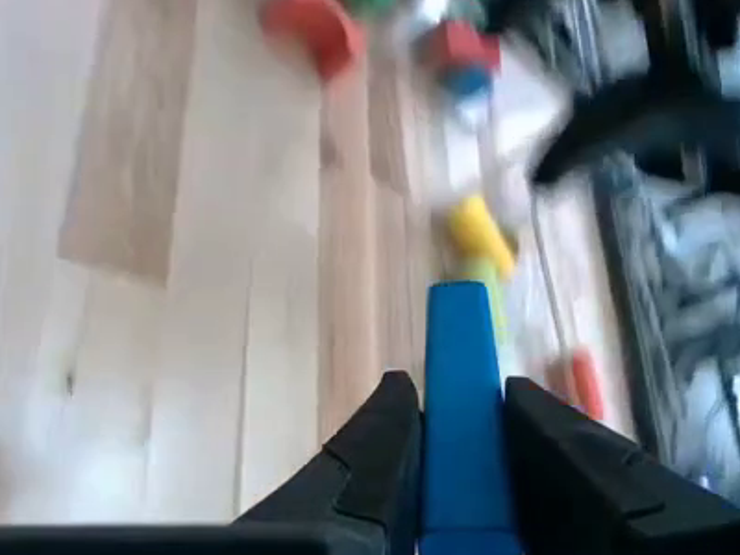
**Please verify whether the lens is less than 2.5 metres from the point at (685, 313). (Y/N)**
N.

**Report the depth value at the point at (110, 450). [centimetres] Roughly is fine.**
23 centimetres.

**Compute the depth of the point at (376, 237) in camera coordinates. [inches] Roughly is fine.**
15 inches.

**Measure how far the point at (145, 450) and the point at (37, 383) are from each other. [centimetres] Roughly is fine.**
5 centimetres.

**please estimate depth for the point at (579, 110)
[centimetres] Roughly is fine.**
22 centimetres.

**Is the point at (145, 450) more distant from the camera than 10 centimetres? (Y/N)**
Y.

